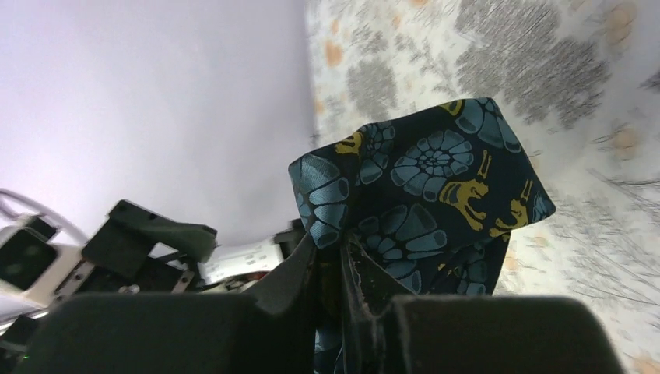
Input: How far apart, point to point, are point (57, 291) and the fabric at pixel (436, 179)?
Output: 32.5 cm.
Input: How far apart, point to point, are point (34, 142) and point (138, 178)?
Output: 18.0 cm.
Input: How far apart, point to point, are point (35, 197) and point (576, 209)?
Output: 87.6 cm.
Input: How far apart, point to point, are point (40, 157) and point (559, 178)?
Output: 82.1 cm.
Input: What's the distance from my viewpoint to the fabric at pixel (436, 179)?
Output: 14.5 cm.
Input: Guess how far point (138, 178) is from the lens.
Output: 72.4 cm.
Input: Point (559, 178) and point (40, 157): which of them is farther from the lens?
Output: Point (40, 157).
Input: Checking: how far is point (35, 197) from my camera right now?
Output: 66.5 cm.
